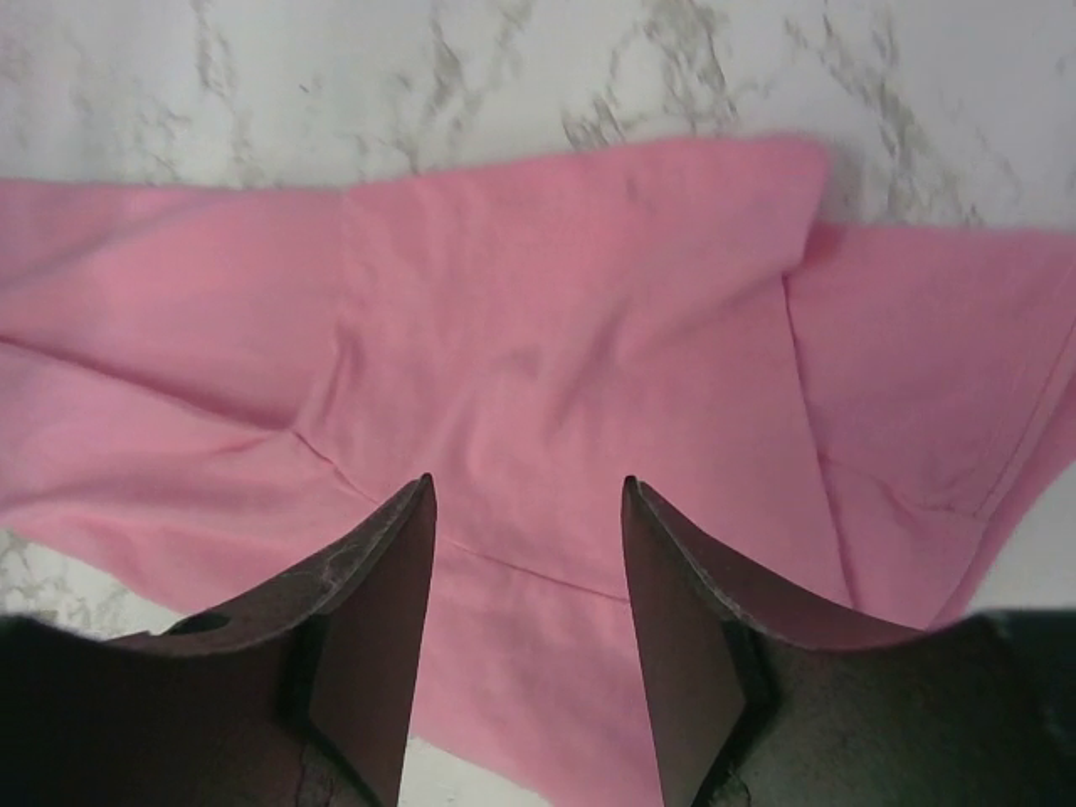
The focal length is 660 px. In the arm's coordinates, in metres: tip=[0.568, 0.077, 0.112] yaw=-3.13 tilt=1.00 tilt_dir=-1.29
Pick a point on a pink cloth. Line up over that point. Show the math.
Pink cloth: pixel (232, 369)
Where the gripper would land: (629, 482)
Error right in the image ≈ -0.195 m
Error up in the image ≈ 0.053 m
Image right, in the arm's axes = (cos(yaw), sin(yaw)) = (cos(-3.13), sin(-3.13)) = (-1.000, -0.012)
Image up, in the arm's axes = (-sin(yaw), cos(yaw)) = (0.012, -1.000)
Move = error right × image right + error up × image up = -0.195 × (-1.000, -0.012) + 0.053 × (0.012, -1.000) = (0.196, -0.051) m
New position = tip + move = (0.568, 0.077) + (0.196, -0.051) = (0.764, 0.026) m
Length of the move = √(0.196² + (-0.051)²) = 0.203 m
Lined up before moving (within 0.02 m)? 0.203 ≥ 0.02, so no
